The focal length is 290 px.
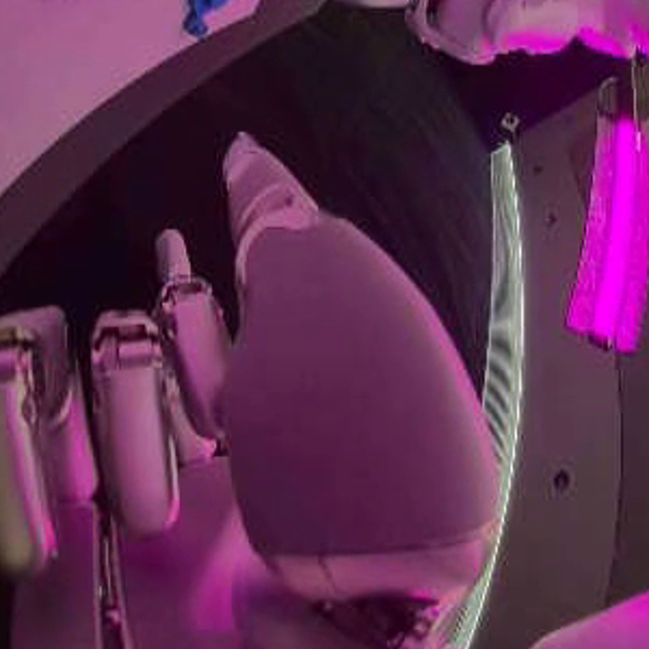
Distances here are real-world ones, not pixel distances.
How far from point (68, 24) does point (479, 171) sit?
2.593m

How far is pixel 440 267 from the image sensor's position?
1354mm

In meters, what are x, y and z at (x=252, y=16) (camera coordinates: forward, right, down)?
(0.325, -0.089, -0.367)

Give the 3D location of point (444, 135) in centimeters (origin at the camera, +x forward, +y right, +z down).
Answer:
(173.3, 84.9, -97.1)

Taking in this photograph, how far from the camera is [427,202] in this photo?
136.4 centimetres

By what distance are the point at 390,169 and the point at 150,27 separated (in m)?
1.159

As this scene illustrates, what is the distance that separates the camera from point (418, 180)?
52.85 inches

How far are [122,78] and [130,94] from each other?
37 millimetres

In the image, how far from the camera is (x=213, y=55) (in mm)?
321

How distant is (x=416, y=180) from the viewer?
1329 mm

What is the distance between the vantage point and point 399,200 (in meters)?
1.192

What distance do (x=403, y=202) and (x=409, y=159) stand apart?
0.862 ft

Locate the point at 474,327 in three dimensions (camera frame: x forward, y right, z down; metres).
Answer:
(1.535, 0.833, 0.030)

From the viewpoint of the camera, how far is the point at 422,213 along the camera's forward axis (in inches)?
51.89

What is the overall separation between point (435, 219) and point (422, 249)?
0.237m

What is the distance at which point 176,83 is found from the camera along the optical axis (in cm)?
28.7

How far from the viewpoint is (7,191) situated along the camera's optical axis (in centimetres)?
12.6

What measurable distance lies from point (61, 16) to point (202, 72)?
30.0cm
